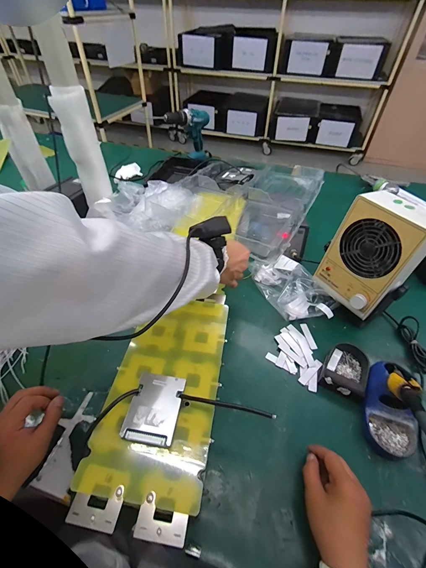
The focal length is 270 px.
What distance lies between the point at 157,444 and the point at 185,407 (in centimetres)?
5.3

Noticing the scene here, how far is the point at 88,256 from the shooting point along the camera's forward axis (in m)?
0.23

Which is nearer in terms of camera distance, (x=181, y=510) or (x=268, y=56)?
(x=181, y=510)

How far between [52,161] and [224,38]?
1.87m

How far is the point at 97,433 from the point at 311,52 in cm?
278.6

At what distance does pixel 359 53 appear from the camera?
6.574 ft

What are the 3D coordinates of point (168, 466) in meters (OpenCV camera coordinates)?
(-0.050, 0.202, 0.301)

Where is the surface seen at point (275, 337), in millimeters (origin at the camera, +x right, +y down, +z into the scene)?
(134, 114, 580)

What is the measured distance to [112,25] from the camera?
1627 millimetres

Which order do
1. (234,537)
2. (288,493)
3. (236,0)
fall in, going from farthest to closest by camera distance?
(236,0), (288,493), (234,537)

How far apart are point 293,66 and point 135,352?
2.67m

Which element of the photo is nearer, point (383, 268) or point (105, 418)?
point (105, 418)

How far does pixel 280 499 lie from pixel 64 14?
206.8 centimetres

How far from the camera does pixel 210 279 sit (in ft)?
1.21

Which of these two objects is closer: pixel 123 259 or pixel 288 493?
pixel 123 259

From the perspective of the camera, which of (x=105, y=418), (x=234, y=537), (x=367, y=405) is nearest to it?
(x=105, y=418)

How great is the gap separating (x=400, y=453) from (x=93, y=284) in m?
0.51

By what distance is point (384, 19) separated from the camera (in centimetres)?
187.3

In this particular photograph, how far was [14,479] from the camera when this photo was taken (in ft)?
1.18

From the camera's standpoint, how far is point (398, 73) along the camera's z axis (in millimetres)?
2060

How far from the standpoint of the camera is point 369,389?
47.3cm

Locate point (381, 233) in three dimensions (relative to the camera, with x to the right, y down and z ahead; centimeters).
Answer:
(30.7, -9.1, 49.5)

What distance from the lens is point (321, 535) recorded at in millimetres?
334
